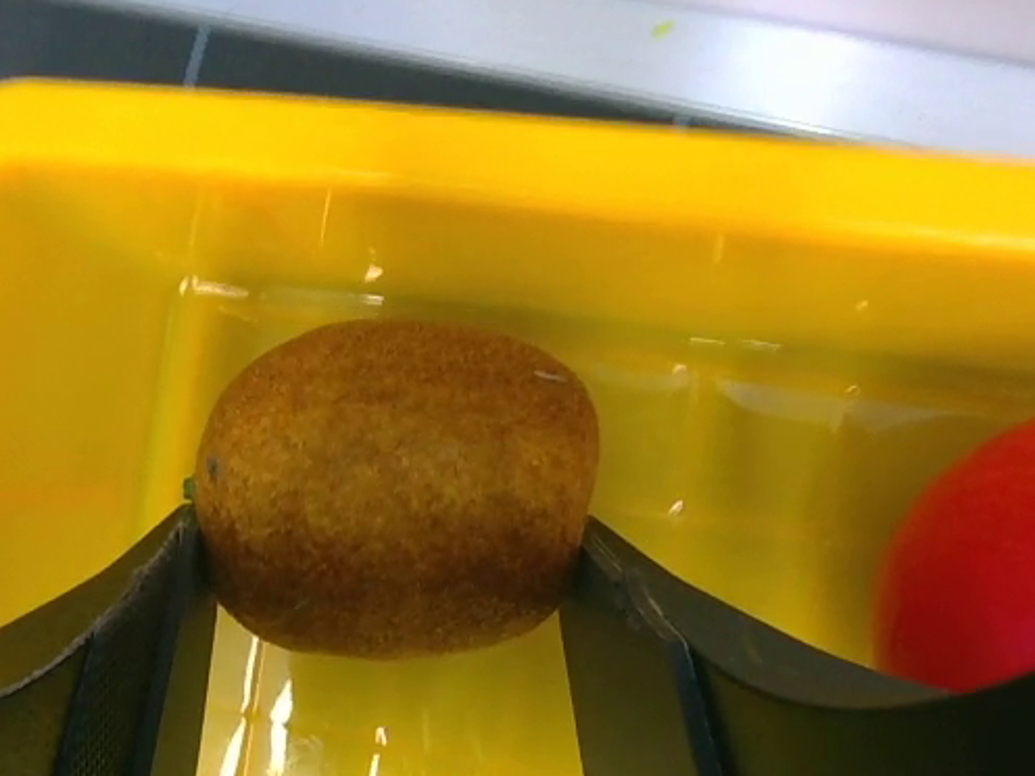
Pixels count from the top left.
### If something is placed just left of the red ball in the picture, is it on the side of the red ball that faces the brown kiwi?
Yes

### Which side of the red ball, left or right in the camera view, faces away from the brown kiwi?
Right

